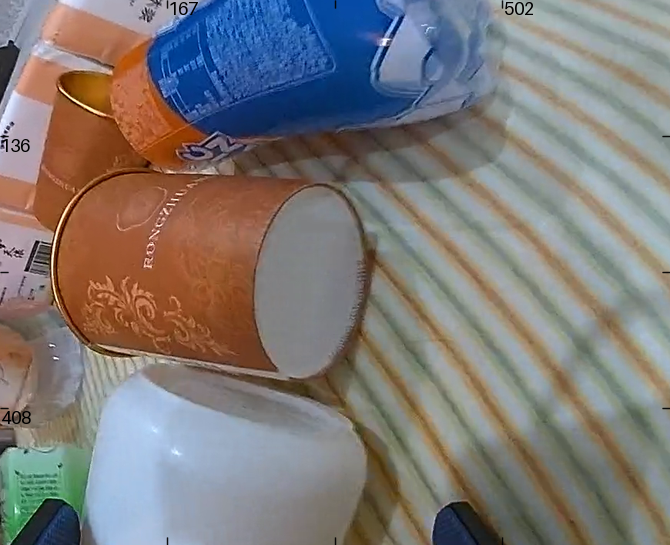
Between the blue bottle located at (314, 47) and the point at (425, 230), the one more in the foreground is the blue bottle located at (314, 47).
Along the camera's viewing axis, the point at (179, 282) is 0.114 meters out.
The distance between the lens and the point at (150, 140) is 0.163 meters.
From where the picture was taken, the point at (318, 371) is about 0.130 meters away.
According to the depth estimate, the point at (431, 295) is 0.134 meters from the camera.
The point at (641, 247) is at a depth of 0.100 meters.
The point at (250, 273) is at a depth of 0.105 meters.
